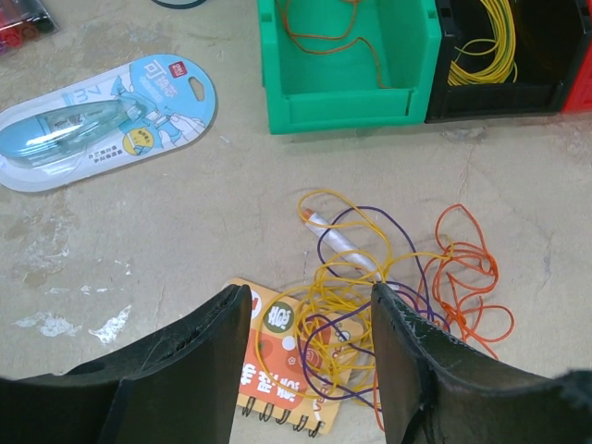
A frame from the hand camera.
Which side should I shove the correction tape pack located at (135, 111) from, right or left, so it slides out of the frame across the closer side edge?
right
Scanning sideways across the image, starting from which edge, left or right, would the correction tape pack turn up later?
right
